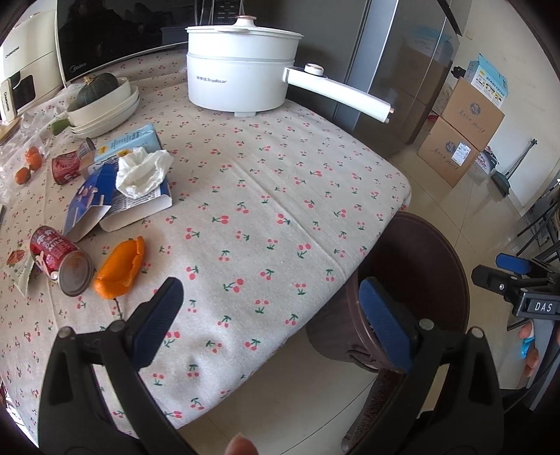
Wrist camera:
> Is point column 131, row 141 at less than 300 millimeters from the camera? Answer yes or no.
yes
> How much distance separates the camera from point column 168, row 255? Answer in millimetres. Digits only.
195
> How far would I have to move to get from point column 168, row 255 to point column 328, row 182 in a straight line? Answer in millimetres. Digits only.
223
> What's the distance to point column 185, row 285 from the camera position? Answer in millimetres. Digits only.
180
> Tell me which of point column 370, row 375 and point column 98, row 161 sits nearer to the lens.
point column 98, row 161
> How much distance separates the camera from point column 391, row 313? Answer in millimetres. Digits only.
73
